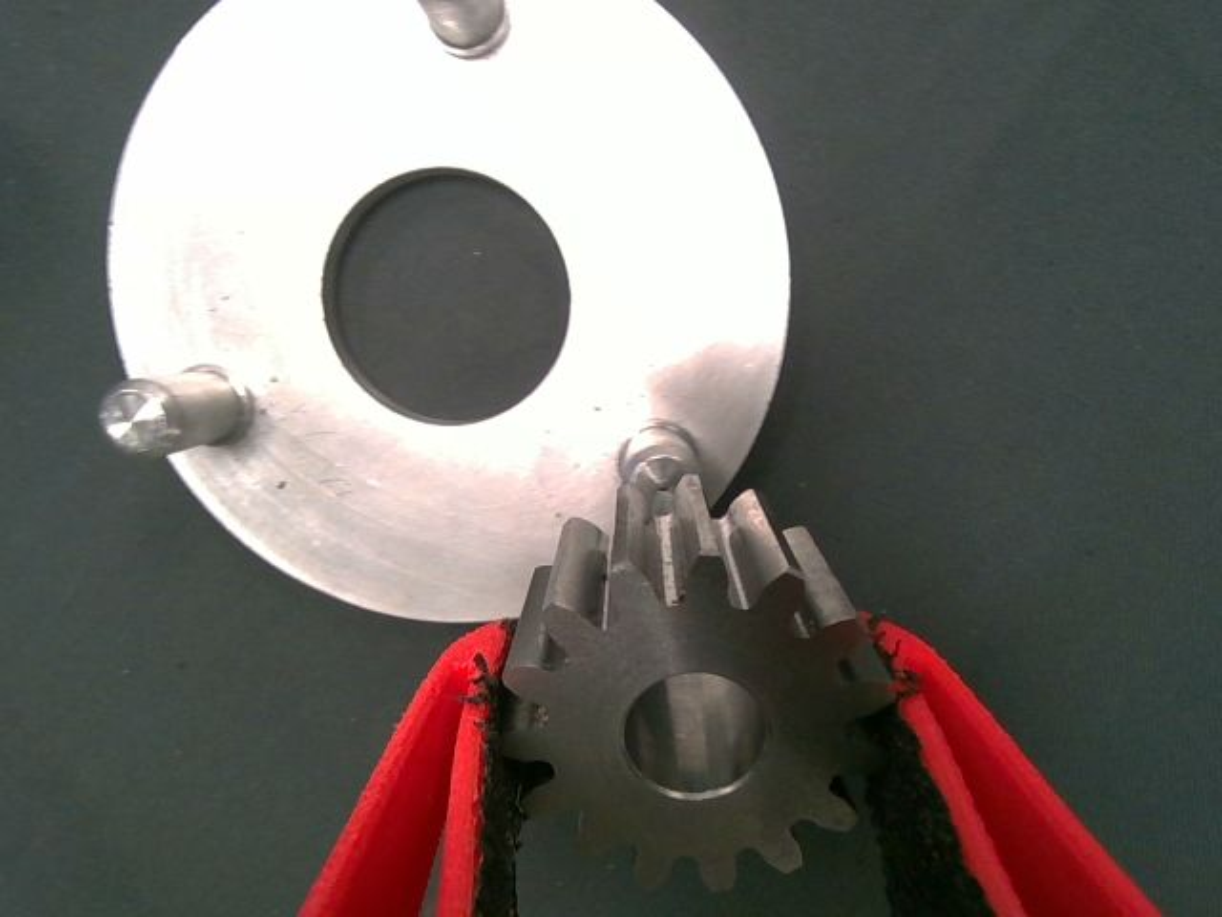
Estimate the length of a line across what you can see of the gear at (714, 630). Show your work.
Real size ≈ 4.6 cm
Endpoints: (640, 880), (755, 494)
Size in the image = sqrt((755 - 640)^2 + (880 - 494)^2) = 403 px
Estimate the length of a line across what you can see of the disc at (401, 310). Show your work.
Real size ≈ 13.5 cm
Endpoints: (113, 310), (787, 310)
Size in the image = 787 - 113 = 674 px
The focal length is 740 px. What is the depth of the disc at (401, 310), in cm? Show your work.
Distance from the camera = focal length * real size / size in the image = 740 * 13.5 / 674 = 14.8 cm
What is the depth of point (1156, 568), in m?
0.161
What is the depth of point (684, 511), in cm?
8.8
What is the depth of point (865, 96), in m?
0.144
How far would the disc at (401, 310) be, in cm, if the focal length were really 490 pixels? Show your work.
Distance from the camera = focal length * real size / size in the image = 490 * 13.5 / 674 = 9.8 cm
